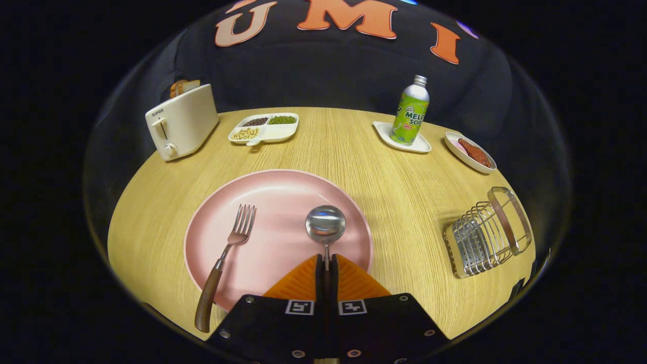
How far back from the lens is the plate near column 283, row 191? 0.217 metres
What's nearer the camera in this picture, point column 359, row 251 or the bench near column 354, row 161? point column 359, row 251
Tell me how much more distant point column 311, row 103 is than point column 271, row 215. 0.386 metres
Say which is nearer to the lens: point column 356, row 155 or point column 370, row 195. point column 370, row 195
How much deeper does point column 394, row 168 sit in the image than point column 373, row 193? 0.051 metres
Please determine how far apart the bench near column 354, row 161 and the plate near column 283, row 191 are. 0.144 metres
Distance of point column 356, row 155 relative to point column 271, row 215? 0.200 metres
Checking: how far is point column 394, row 168 from point column 359, row 251? 0.198 metres
